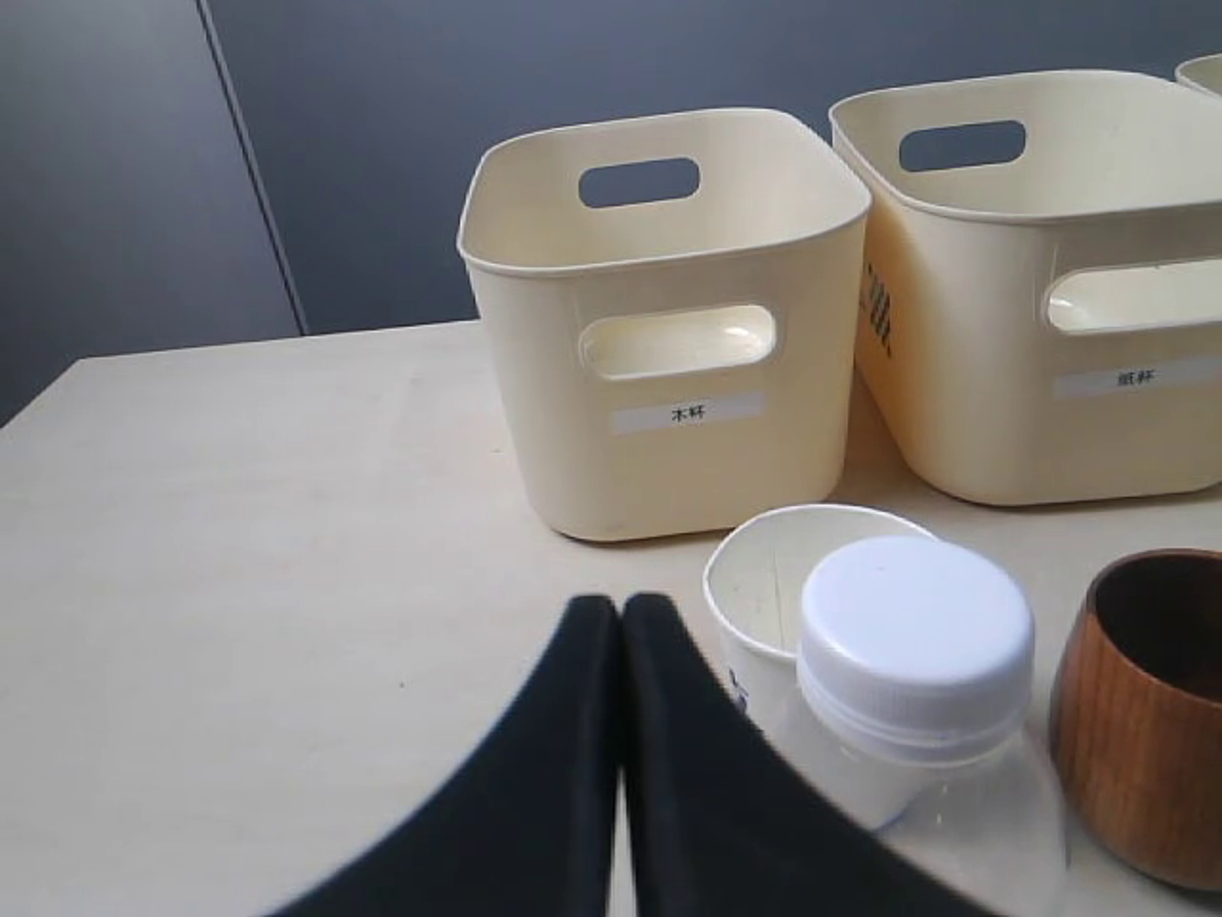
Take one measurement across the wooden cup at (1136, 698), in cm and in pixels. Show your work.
Actual size: about 9.4 cm
Edges: (1136, 554), (1136, 868)
Apparent size = 868 - 554 = 314 px
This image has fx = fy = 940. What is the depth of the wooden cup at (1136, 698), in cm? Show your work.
Distance from the camera = focal length * actual size / apparent size = 940 * 9.4 / 314 = 28.1 cm
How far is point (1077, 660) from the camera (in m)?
0.294
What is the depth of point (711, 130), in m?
0.605
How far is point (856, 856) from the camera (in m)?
0.064
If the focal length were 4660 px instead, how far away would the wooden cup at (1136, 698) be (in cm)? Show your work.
Distance from the camera = focal length * actual size / apparent size = 4660 * 9.4 / 314 = 139.5 cm
